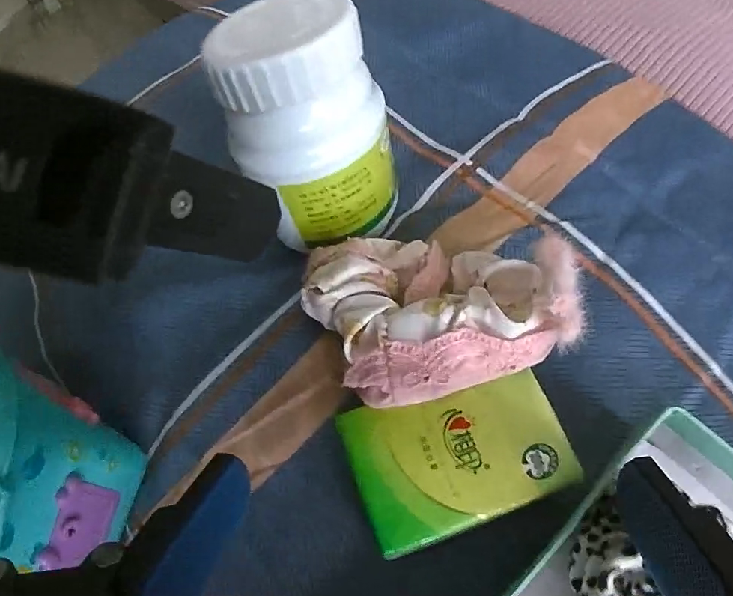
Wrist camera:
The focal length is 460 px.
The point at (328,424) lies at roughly 6.2 inches from the camera.
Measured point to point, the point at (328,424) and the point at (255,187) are 3.5 inches apart.
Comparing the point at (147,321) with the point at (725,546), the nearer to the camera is the point at (725,546).
